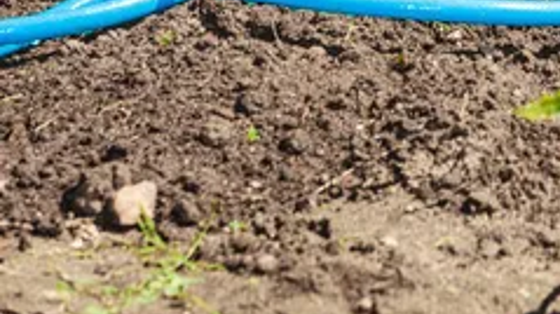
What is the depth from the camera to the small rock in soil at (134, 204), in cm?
510.2
